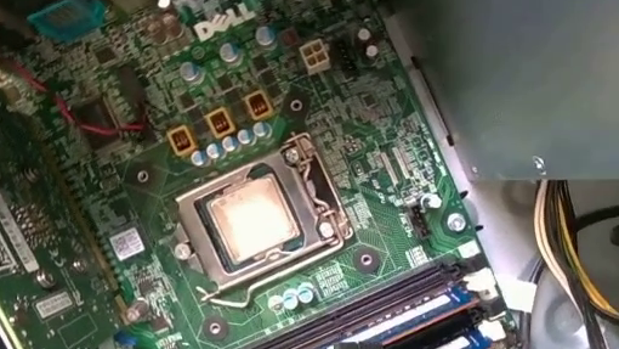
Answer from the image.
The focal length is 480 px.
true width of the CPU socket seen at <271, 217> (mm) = 70
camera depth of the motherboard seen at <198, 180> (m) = 0.212
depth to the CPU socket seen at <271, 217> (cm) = 20.9
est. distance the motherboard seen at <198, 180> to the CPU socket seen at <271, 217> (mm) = 36
